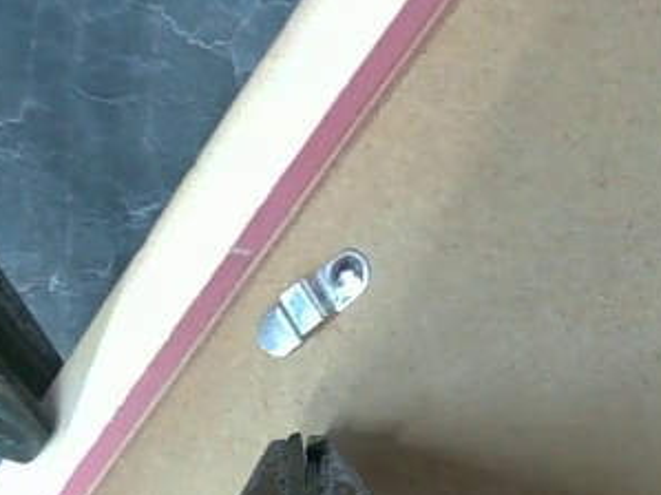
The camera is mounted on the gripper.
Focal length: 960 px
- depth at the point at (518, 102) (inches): 5.4
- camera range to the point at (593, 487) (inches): 5.1
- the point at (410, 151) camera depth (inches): 5.7
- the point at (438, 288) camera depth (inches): 5.6
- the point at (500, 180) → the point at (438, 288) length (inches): 0.7
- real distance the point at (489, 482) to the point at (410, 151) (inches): 2.0
